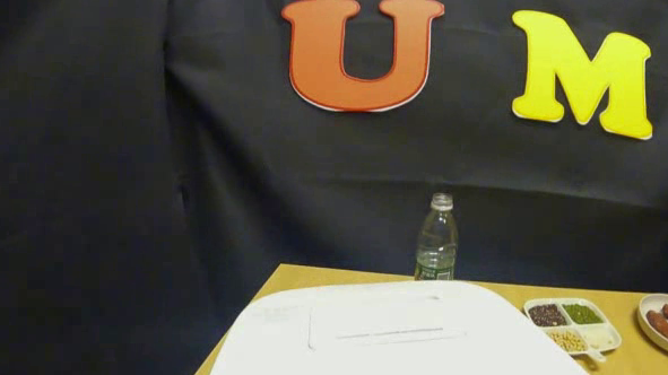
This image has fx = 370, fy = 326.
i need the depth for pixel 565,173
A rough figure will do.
0.58 m
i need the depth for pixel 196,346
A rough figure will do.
0.69 m
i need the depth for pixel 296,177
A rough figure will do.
0.66 m
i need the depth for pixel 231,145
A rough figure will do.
0.67 m
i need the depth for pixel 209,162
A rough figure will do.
0.69 m
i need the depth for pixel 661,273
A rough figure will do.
0.55 m
